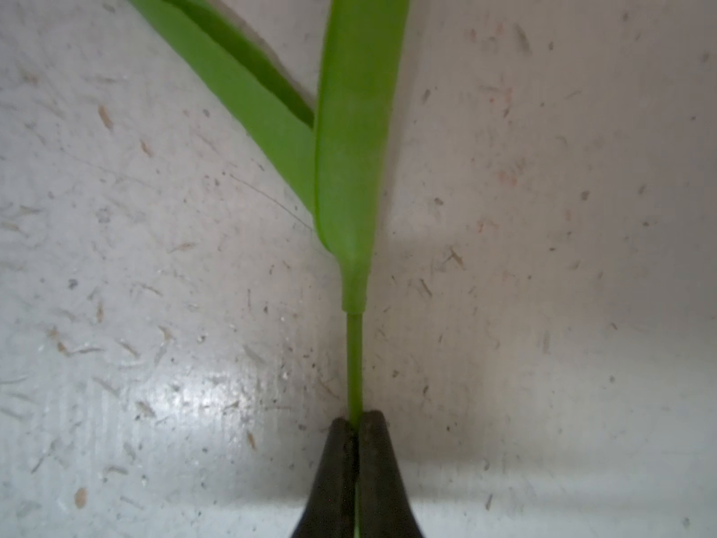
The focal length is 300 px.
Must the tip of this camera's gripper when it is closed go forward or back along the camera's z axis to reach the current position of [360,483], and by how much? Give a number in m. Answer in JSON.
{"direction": "back", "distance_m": 0.024}

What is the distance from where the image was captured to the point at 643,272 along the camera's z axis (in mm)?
108

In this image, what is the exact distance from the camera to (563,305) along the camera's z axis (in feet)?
0.347

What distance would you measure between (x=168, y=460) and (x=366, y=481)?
6.8 cm

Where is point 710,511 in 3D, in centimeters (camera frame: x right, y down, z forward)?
(13.4, 8.7, 11.9)

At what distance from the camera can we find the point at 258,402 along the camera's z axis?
0.318ft

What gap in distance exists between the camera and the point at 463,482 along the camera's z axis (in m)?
0.108

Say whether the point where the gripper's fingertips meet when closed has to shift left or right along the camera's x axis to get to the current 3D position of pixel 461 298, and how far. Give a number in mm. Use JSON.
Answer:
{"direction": "right", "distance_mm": 36}

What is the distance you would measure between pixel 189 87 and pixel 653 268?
0.533 feet

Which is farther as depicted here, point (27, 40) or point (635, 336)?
point (635, 336)

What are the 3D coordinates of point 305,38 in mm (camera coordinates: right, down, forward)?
(-16, -64, 87)

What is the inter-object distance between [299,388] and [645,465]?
130 mm

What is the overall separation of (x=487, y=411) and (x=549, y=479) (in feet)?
0.114

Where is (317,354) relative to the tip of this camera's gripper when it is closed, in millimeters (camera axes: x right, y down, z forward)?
(-12, -23, 2)

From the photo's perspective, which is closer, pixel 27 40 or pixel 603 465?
pixel 27 40

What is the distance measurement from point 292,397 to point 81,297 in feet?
0.227

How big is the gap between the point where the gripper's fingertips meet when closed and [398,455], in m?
0.020

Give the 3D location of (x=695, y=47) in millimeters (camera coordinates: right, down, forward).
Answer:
(116, -71, 104)

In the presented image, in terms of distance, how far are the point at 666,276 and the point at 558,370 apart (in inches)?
1.96

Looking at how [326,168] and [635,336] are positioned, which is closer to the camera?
[326,168]

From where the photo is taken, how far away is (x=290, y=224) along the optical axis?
0.092 metres

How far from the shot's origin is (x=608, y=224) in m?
0.105

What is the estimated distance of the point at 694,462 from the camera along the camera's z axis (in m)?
0.117

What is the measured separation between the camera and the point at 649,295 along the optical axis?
0.109 metres

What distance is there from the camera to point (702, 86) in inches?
4.14
